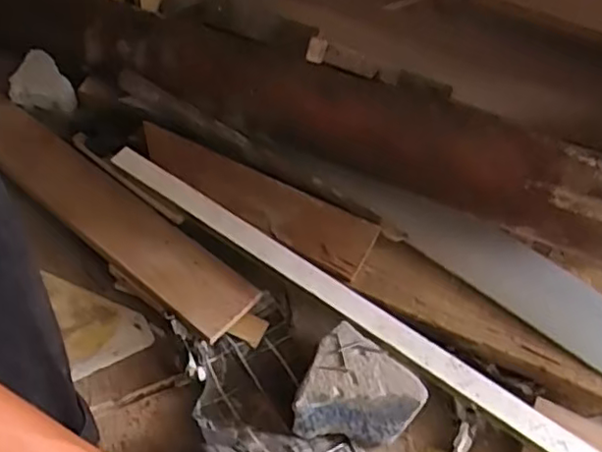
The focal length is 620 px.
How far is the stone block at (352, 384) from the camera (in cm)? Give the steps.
Edge pixels: (321, 338), (419, 412)
Real size ≈ 14.5 cm
Size in pixels = √((419 - 321)² + (412 - 338)²) = 123 px
Depth = focal length × real size / size in pixels = 620 × 14.5 / 123 = 73.1 cm
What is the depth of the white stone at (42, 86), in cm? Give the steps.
Edge pixels: (8, 92), (75, 93)
Real size ≈ 10.8 cm
Size in pixels = √((75 - 8)² + (93 - 92)²) = 67 px
Depth = focal length × real size / size in pixels = 620 × 10.8 / 67 = 99.9 cm
